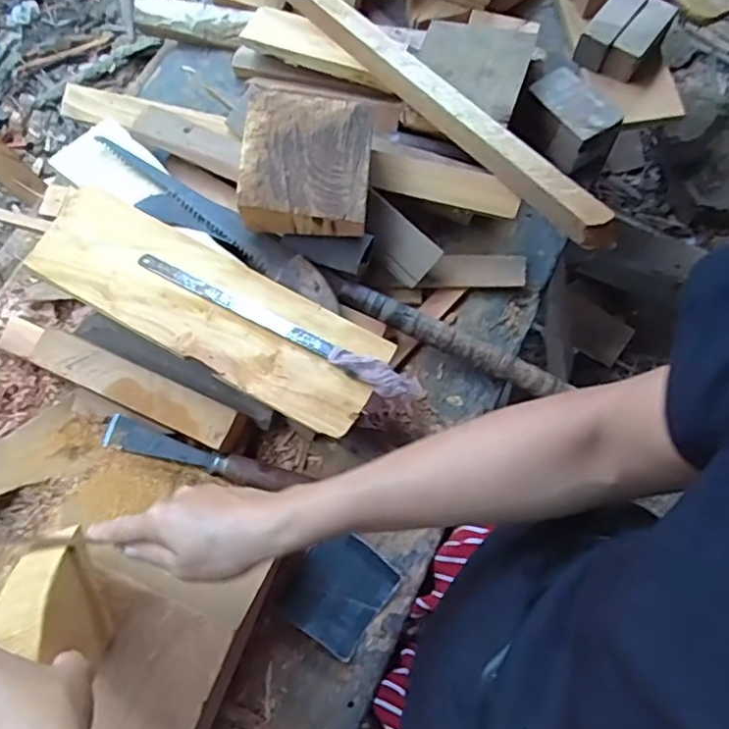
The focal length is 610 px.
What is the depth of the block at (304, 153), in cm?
70.4
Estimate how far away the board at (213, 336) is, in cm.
65.8
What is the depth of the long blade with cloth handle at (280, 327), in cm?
64.9
